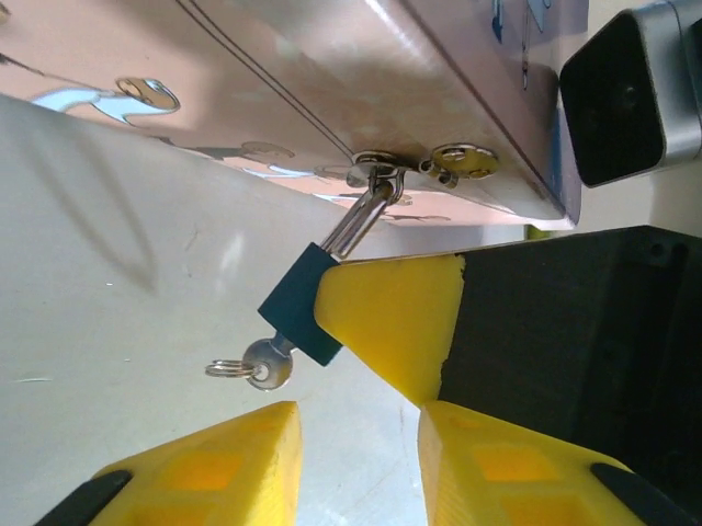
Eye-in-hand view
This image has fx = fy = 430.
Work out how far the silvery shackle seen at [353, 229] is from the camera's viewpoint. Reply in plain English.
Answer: It's roughly 11.3 cm from the lens.
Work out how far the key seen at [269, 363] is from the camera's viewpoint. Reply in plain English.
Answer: It's roughly 11.8 cm from the lens.
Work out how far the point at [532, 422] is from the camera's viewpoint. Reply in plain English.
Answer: It's roughly 7.8 cm from the lens.
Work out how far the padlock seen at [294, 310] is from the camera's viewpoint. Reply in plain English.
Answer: It's roughly 11.2 cm from the lens.
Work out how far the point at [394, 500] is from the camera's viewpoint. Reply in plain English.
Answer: It's roughly 23.9 cm from the lens.
